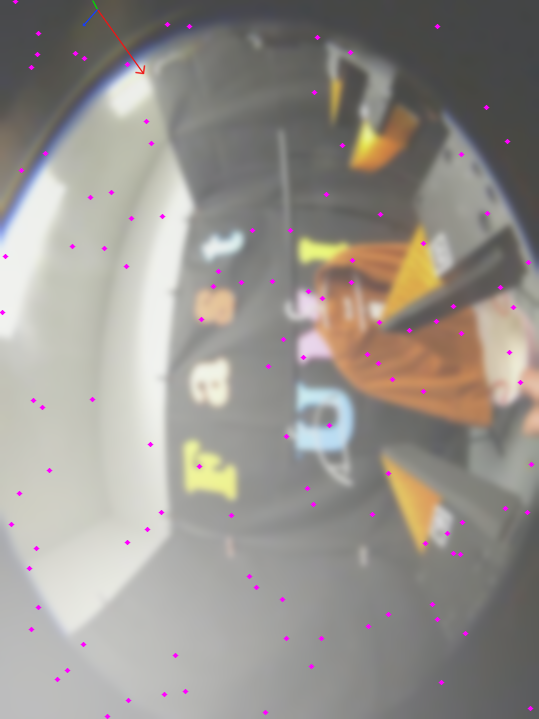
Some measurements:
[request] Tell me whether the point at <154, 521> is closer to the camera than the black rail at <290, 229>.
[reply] Nope
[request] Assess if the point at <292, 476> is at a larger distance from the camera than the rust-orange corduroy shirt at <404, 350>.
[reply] Yep
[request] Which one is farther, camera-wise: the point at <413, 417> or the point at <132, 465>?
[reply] point at <132, 465>
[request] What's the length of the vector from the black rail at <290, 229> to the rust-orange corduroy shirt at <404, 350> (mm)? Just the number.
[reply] 393
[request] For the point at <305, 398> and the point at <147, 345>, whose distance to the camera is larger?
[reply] point at <147, 345>
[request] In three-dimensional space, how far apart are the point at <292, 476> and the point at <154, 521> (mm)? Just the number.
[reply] 1681
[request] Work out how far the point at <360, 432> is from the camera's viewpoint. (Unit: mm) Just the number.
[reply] 952
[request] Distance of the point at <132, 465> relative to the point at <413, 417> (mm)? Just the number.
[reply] 2392
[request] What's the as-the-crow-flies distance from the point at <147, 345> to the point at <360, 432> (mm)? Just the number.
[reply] 1830
